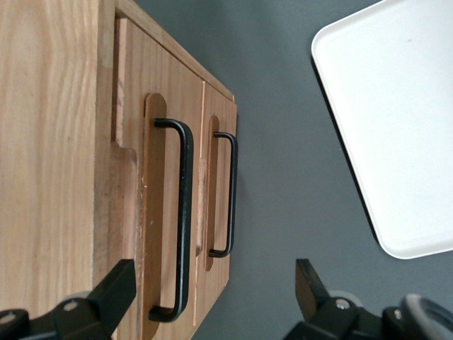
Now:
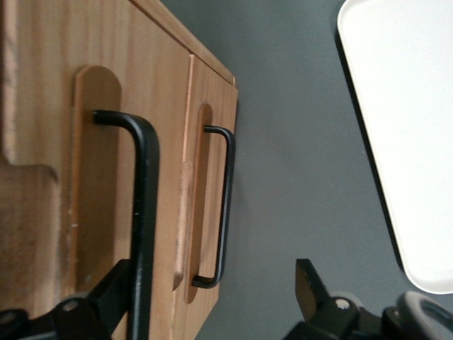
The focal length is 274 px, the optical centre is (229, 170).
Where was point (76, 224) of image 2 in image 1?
[146, 186]
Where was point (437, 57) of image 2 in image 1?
[389, 72]
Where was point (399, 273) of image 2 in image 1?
[375, 244]
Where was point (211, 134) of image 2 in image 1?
[219, 139]
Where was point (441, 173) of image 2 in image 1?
[401, 162]
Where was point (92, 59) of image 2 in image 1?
[152, 89]
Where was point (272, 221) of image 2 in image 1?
[270, 210]
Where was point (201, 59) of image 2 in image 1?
[209, 84]
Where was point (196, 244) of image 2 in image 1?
[210, 223]
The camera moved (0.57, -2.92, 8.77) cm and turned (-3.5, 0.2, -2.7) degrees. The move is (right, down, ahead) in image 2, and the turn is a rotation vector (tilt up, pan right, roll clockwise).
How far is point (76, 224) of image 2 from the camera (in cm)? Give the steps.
Match in image 1: (146, 186)
Lens distortion: small
With the camera's turn undone = (146, 186) rotated by (3.5, -0.2, 2.7) degrees = (145, 165)
Disparity in x = 145 - 76 = 69 px
Pixels from centre = 145 - 229 = -84 px
Depth = (focal length * move right - pixels from centre * move ahead) / disparity = (274 * 0.57 - (-84) * 8.77) / 69 = (156.18 - (-736.68)) / 69 = 892.86 / 69 = 12.9 cm
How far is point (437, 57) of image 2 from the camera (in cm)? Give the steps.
Match in image 1: (389, 72)
Lens distortion: small
With the camera's turn undone = (389, 72) rotated by (3.5, -0.2, 2.7) degrees = (396, 61)
Disparity in x = 396 - 437 = -41 px
Pixels from centre = 396 - 229 = 167 px
Depth = (focal length * move right - pixels from centre * move ahead) / disparity = (274 * 0.57 - 167 * 8.77) / (-41) = (156.18 - 1464.59) / (-41) = -1308.41 / (-41) = 31.9 cm
